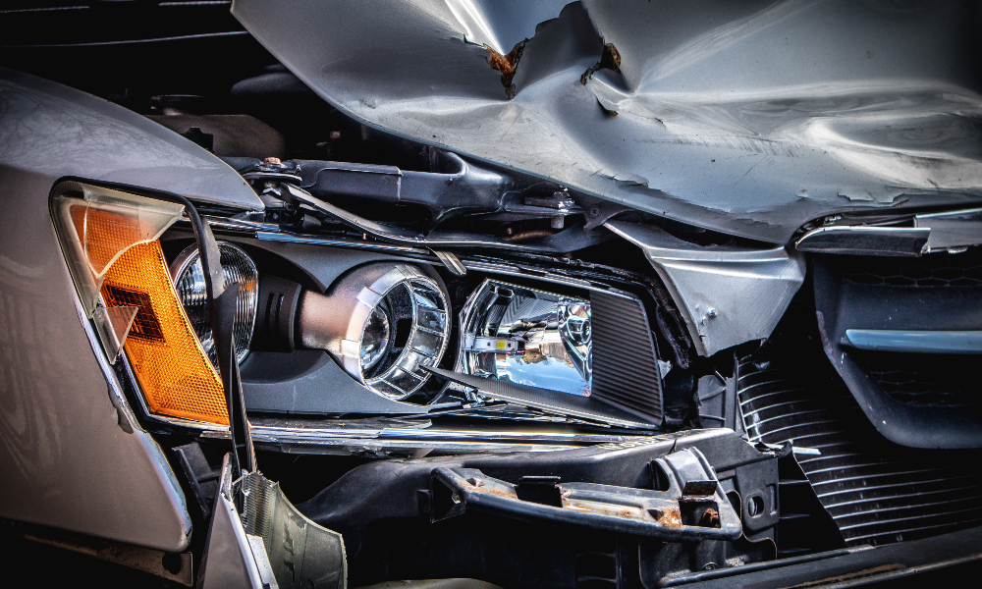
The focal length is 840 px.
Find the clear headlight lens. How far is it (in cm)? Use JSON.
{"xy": [527, 338], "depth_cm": 89.5}
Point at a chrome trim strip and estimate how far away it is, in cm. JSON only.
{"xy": [425, 438], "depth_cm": 80.0}
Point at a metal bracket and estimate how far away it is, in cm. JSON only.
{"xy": [601, 504], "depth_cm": 75.4}
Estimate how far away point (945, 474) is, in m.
1.136
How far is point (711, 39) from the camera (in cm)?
94.1
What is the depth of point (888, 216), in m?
0.991
